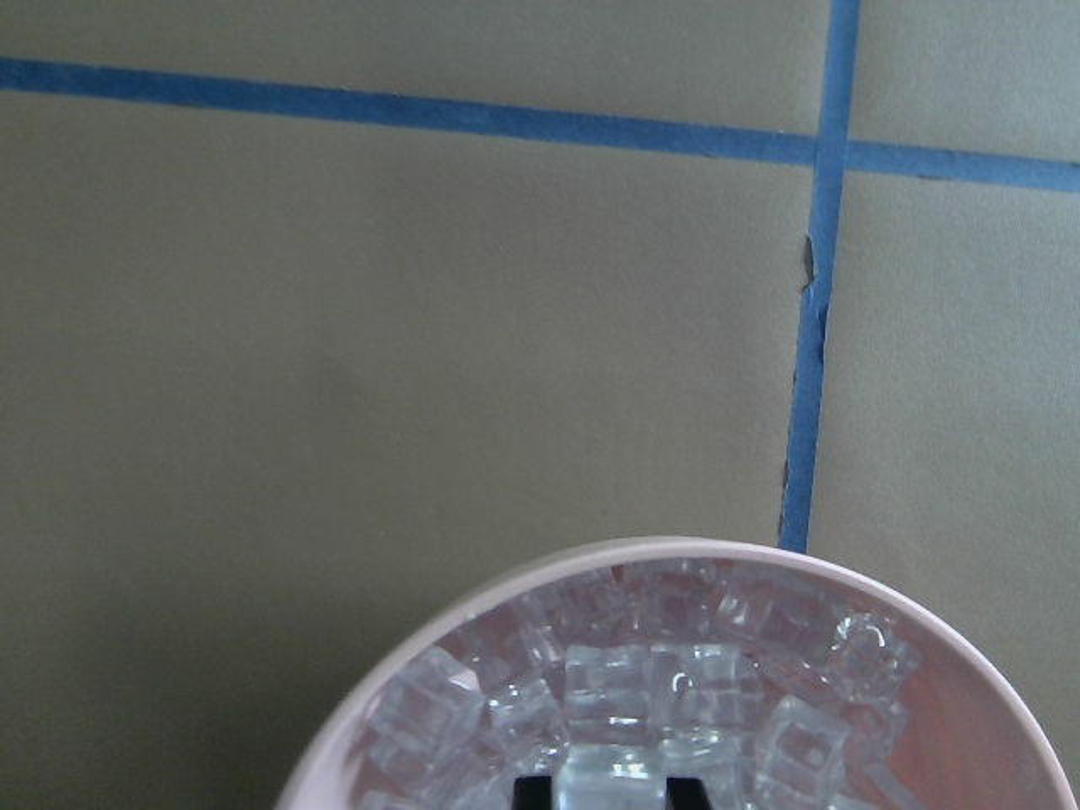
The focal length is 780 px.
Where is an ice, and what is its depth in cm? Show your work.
Pixel: (604, 675)
Edges: (566, 695), (648, 695)
Size in pixels = 648 - 566 = 82 px
Actual size ≈ 2.3 cm
Distance from the camera = focal length · actual size / size in pixels = 780 · 2.3 / 82 = 21.9 cm
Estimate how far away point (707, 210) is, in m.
0.267
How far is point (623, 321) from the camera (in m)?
0.268
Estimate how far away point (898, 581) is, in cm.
28.0
